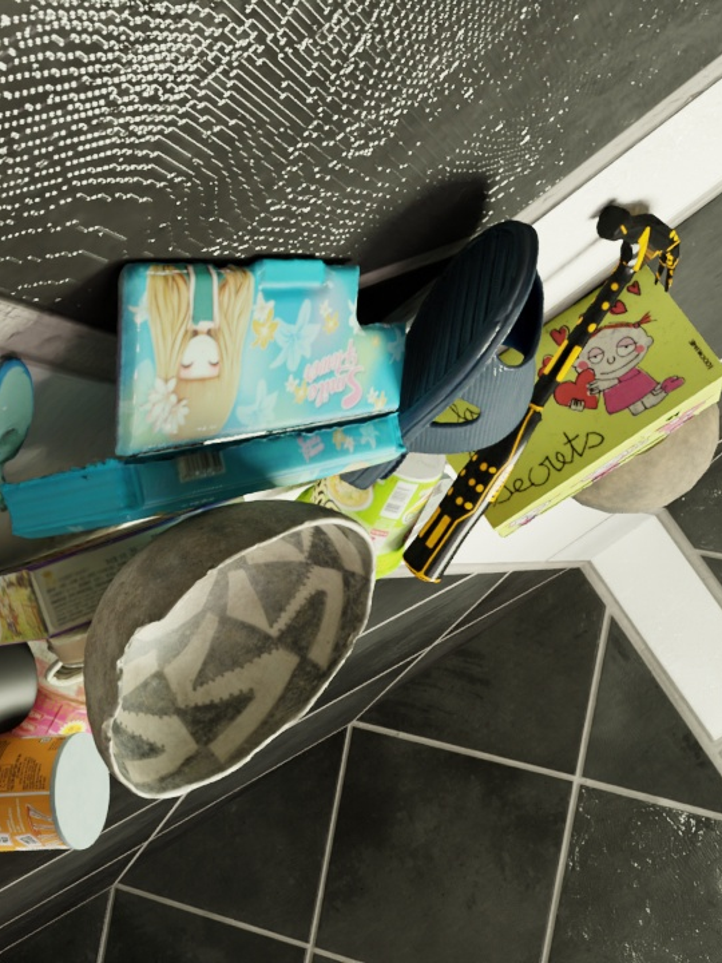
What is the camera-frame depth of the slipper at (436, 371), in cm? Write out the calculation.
Edge pixels: (501, 222), (385, 477)
Actual size parallel to the image plane ≈ 17.7 cm
Apparent size = sqrt((501 - 385)^2 + (477 - 222)^2) = 280 px
Focal length ≈ 1230 px
Depth = focal length * actual size / apparent size = 1230 * 17.7 / 280 = 77.8 cm
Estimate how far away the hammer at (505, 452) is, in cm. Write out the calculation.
Edge pixels: (647, 213), (436, 581)
Actual size parallel to the image plane ≈ 31.4 cm
Apparent size = sqrt((647 - 436)^2 + (581 - 213)^2) = 424 px
Depth = focal length * actual size / apparent size = 1230 * 31.4 / 424 = 91.1 cm
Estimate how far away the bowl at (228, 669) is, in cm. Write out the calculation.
Edge pixels: (96, 745), (366, 531)
Actual size parallel to the image plane ≈ 18.2 cm
Apparent size = sqrt((366 - 96)^2 + (745 - 531)^2) = 345 px
Depth = focal length * actual size / apparent size = 1230 * 18.2 / 345 = 64.9 cm
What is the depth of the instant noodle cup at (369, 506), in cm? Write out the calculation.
Edge pixels: (296, 498), (454, 475)
Actual size parallel to the image plane ≈ 12.3 cm
Apparent size = sqrt((454 - 296)^2 + (498 - 475)^2) = 160 px
Depth = focal length * actual size / apparent size = 1230 * 12.3 / 160 = 94.6 cm
